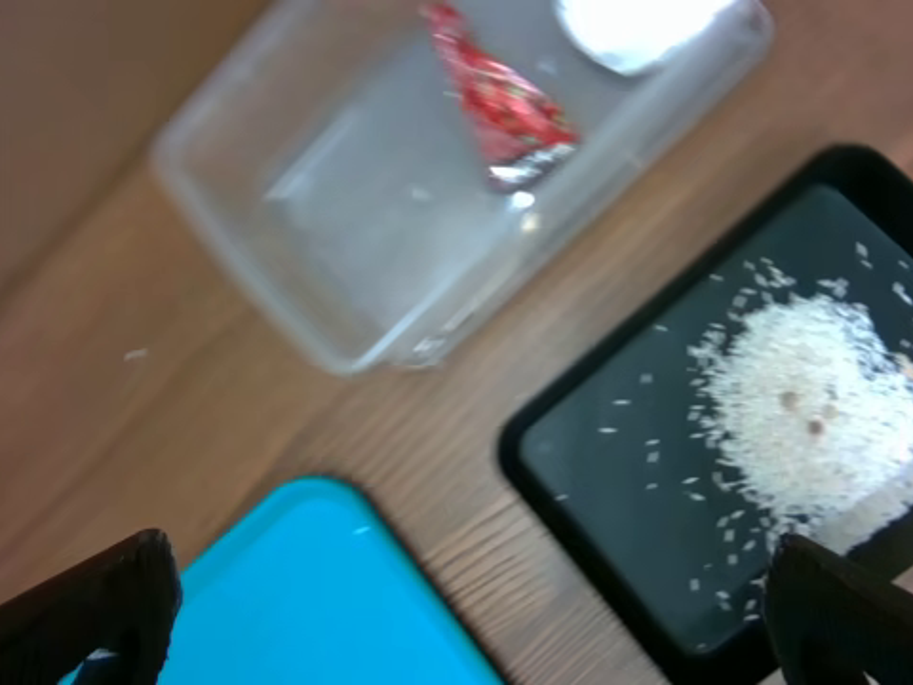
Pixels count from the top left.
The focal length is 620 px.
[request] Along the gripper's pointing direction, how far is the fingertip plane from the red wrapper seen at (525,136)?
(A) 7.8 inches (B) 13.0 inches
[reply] (B) 13.0 inches
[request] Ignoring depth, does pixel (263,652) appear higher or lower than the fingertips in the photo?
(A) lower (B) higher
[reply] (A) lower
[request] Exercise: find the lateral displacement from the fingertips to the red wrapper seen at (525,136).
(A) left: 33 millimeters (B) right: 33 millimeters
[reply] (B) right: 33 millimeters
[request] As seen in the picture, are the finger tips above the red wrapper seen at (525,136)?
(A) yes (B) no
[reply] (B) no
